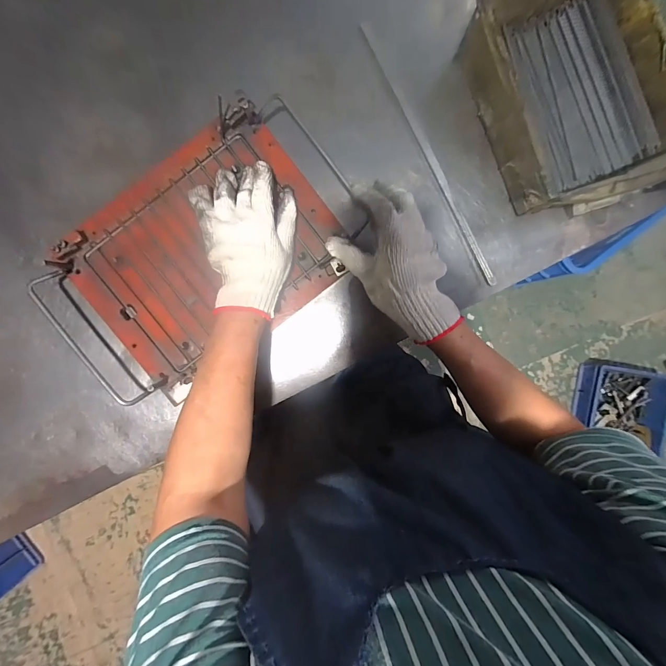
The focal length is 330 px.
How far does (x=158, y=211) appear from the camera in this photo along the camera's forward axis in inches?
15.92

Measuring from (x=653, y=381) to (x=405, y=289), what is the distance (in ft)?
4.074

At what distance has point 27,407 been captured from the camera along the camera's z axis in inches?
16.81

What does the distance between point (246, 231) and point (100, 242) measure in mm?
204

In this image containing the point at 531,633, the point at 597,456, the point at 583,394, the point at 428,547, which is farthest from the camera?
the point at 583,394

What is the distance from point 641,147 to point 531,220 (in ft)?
0.448

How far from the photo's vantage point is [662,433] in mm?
1054

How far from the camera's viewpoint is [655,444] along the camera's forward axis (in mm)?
1066

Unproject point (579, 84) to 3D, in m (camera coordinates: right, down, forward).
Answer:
(0.296, -0.298, 0.400)

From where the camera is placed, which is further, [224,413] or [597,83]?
[597,83]

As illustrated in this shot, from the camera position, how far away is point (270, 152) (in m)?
0.408

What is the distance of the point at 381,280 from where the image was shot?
0.337 m

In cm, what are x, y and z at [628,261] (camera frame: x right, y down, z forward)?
(102.9, -25.0, 116.0)

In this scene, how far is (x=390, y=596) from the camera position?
19.8cm

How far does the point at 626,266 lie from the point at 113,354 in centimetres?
152.7

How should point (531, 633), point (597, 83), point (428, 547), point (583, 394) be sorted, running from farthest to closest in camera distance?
point (583, 394), point (597, 83), point (428, 547), point (531, 633)

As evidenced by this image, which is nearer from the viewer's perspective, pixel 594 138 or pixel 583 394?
pixel 594 138

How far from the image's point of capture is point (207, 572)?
228mm

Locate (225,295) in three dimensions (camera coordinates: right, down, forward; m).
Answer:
(-0.117, -0.041, 0.362)

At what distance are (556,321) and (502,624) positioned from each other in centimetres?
117.6

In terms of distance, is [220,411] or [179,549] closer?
[179,549]

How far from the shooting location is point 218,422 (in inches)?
11.69

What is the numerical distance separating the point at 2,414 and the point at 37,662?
4.630ft
